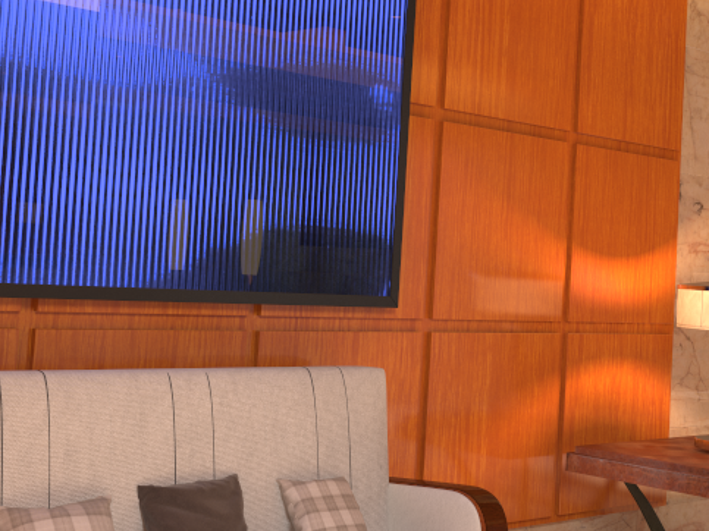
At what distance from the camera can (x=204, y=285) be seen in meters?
4.17

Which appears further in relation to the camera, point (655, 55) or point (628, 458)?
point (655, 55)

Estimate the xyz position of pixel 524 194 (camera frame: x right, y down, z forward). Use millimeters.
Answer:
(689, -288, 5228)

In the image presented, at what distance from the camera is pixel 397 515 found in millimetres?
4335

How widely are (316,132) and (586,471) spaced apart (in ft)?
5.84

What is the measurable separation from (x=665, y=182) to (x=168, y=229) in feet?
8.82

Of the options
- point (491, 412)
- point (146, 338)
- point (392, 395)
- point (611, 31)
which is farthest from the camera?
point (611, 31)

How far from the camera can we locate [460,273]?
5.00 meters

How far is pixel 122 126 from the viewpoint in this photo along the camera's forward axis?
395 cm

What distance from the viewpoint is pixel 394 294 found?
15.4ft

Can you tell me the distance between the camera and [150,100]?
13.2ft

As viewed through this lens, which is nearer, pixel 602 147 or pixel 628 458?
pixel 628 458

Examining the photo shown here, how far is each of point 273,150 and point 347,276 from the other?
54cm

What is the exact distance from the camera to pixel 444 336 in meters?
4.95

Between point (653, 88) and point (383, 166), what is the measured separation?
1.74 metres

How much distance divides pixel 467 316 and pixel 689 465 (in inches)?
39.3

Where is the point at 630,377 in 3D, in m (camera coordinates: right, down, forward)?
(1.22, 0.50, 5.73)

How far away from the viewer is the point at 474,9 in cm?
500

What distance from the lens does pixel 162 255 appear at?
4.07 metres

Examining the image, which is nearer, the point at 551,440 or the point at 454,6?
the point at 454,6

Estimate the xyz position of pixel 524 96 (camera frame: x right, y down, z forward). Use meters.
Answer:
(0.69, -0.69, 5.21)

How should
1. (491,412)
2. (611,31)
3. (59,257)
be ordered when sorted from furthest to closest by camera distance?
1. (611,31)
2. (491,412)
3. (59,257)

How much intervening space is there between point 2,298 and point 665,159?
326 cm
